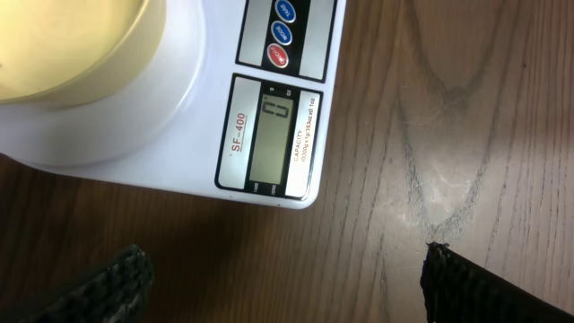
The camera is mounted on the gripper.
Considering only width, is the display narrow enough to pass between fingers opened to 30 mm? yes
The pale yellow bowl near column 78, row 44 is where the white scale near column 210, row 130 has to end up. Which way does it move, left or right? left
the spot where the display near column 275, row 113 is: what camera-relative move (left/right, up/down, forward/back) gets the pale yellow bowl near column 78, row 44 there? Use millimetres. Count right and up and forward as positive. +103, -33, +24
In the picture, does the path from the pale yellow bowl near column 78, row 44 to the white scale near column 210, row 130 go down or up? down
